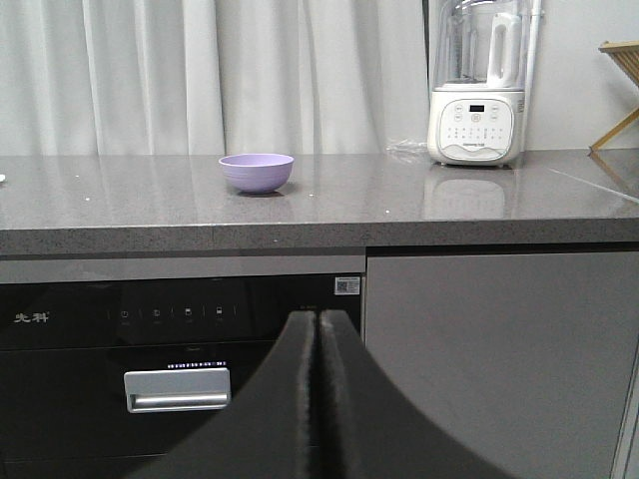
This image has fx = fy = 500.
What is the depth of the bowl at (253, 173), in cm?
86.4
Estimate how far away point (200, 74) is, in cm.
124.8
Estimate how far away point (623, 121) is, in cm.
132.1
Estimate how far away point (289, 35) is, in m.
1.255
